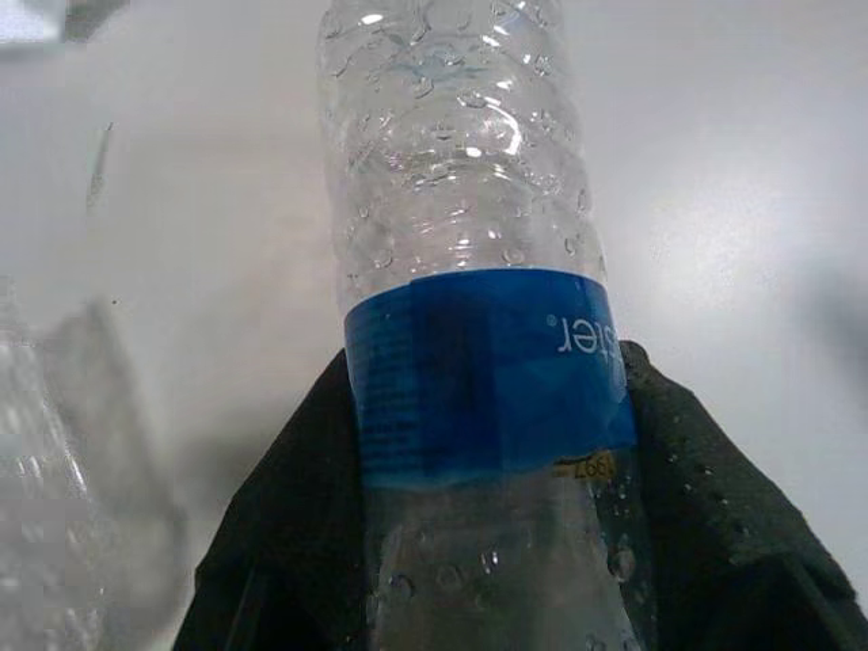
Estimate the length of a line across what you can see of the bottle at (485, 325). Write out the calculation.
True size ≈ 3.9 cm
Endpoints: (346, 337), (609, 315)
Apparent size = √((609 - 346)² + (337 - 315)²) = 264 px
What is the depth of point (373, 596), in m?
0.073
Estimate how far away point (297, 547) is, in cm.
6.2
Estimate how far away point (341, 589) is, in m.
0.066
